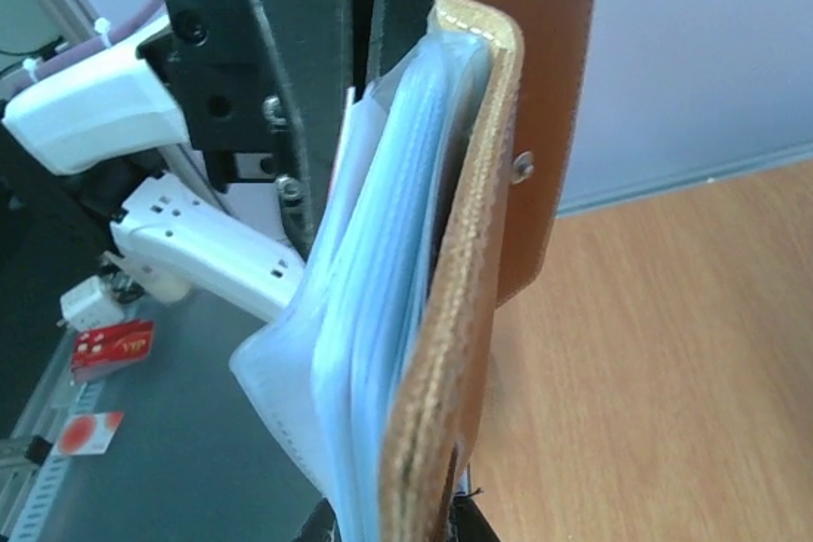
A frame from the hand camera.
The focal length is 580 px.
the red credit card near 104,350 longest dimension = 0.113 meters
